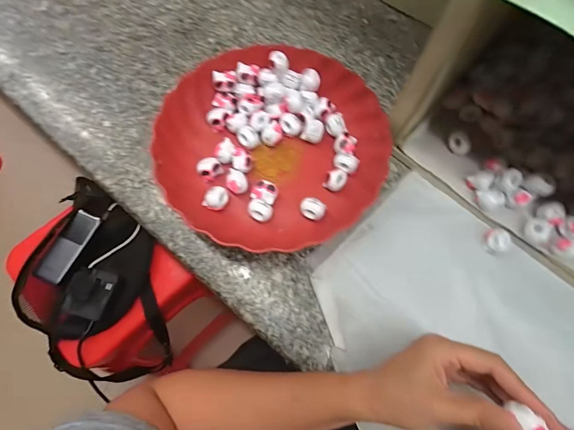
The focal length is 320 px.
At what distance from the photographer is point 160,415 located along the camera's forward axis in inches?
10.70

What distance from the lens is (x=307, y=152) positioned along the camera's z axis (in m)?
0.37

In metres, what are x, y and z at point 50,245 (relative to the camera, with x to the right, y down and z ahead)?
(-0.408, 0.053, 0.548)

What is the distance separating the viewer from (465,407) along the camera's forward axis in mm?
217

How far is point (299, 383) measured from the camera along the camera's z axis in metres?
0.26

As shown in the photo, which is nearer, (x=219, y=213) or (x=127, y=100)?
(x=219, y=213)

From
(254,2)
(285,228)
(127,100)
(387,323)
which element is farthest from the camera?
(254,2)

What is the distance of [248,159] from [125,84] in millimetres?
209

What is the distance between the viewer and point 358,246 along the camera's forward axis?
33.6cm

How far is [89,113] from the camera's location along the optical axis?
394 millimetres

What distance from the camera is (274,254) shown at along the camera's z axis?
1.099 ft

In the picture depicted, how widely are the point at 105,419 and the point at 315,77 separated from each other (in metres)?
0.38

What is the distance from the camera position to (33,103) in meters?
0.40

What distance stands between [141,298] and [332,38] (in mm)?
523

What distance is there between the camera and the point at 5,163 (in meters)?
1.24

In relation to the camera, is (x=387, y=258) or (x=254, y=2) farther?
(x=254, y=2)

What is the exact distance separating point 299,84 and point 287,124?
5.4 cm

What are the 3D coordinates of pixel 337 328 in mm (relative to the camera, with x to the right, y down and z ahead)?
(49, 111, 308)

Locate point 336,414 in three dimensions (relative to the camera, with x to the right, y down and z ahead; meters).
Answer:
(0.038, 0.154, 0.244)

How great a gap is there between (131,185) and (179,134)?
8.0 cm

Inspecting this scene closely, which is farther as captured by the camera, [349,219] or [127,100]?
[127,100]

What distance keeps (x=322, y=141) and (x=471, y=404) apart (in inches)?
11.00

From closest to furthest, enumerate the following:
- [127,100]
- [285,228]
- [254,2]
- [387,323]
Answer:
[387,323] → [285,228] → [127,100] → [254,2]
